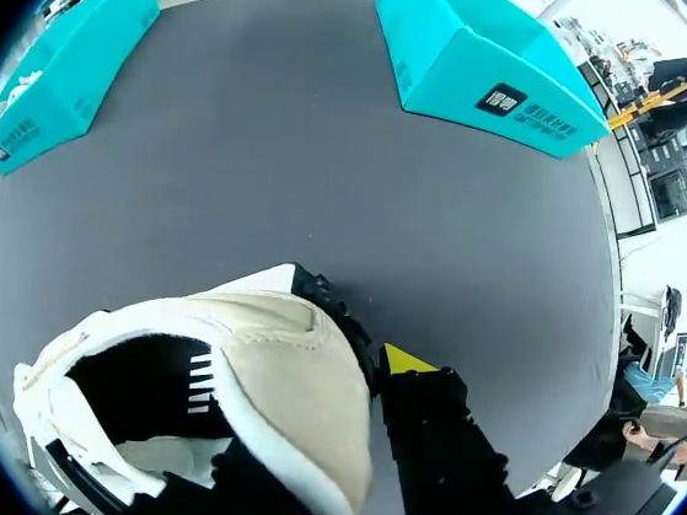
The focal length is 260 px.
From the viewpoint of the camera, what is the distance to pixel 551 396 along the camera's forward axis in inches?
10.76

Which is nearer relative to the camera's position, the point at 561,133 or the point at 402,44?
the point at 402,44

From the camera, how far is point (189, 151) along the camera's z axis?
21.5cm

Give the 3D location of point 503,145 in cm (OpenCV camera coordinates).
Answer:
(23.6, -16.7, 30.5)

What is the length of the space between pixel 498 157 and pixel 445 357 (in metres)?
0.276

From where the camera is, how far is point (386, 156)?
0.846 feet

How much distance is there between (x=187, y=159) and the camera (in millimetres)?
214

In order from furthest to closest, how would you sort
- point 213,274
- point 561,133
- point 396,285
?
point 561,133, point 396,285, point 213,274

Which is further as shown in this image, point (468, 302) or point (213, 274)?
point (468, 302)

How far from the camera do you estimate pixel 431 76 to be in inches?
8.21

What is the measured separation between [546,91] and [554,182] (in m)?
0.204

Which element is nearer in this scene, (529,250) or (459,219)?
(459,219)

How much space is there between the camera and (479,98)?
232 millimetres

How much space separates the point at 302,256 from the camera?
227mm

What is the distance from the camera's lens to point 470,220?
0.886ft

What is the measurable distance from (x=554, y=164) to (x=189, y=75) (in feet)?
1.985

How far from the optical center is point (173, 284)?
0.198 metres

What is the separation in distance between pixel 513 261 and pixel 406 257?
0.516 ft

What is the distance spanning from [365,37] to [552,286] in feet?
1.554

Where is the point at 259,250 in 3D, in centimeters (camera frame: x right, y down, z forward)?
(-7.4, -0.6, 21.9)

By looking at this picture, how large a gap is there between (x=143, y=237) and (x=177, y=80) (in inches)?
8.07

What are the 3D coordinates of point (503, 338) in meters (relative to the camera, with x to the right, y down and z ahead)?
(0.193, 0.101, 0.261)

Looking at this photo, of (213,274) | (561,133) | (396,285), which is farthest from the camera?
(561,133)
